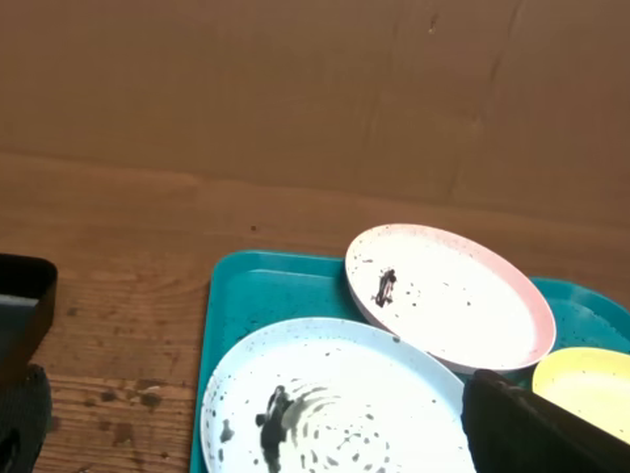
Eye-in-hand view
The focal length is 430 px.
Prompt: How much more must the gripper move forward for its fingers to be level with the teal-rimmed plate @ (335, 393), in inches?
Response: 5.9 in

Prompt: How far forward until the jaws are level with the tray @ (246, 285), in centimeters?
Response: 26.6 cm

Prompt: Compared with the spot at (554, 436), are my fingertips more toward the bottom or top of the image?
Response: top

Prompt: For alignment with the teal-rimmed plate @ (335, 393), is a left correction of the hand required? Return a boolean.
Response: false

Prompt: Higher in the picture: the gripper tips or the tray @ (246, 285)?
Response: the tray @ (246, 285)

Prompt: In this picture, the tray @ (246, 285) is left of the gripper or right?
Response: left

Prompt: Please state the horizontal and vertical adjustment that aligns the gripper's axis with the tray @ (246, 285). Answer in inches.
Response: 0.4 in left, 5.6 in down

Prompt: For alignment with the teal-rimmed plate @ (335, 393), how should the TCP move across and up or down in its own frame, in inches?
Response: 2.2 in right, 6.3 in down

